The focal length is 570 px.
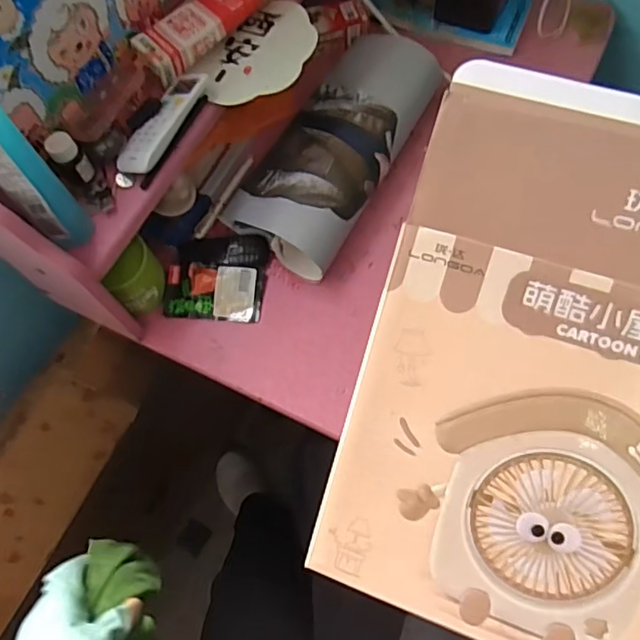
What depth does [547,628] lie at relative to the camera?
250mm

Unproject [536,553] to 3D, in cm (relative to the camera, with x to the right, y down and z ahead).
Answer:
(9.3, 10.0, 24.8)

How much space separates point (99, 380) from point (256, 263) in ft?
0.808

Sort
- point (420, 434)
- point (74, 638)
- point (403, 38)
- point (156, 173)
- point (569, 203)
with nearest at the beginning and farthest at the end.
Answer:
point (569, 203), point (420, 434), point (74, 638), point (156, 173), point (403, 38)

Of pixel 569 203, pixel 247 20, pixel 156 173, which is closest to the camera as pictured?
pixel 569 203

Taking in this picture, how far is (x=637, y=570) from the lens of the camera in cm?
23.7

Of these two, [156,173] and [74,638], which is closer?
[74,638]

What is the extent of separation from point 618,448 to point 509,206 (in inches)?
4.28

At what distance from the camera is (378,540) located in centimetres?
26.6

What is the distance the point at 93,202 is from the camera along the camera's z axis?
1.955 ft

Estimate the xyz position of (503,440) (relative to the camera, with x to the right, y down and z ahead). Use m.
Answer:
(0.079, 0.052, 0.246)

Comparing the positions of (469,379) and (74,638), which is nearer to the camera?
(469,379)

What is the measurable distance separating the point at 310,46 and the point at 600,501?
56.3 centimetres

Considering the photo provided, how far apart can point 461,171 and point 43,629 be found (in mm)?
437

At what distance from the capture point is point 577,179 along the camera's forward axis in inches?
8.73

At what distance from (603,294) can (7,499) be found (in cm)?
67.8

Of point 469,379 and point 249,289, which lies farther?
point 249,289

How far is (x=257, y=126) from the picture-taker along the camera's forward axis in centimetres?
75.8

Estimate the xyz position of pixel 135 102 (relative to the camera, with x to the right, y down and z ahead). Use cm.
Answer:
(-20.0, -23.7, 62.2)

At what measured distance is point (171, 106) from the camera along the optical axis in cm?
59.5

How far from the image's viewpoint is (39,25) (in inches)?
20.00

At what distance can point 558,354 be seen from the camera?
0.766 ft

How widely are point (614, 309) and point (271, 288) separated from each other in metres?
0.492
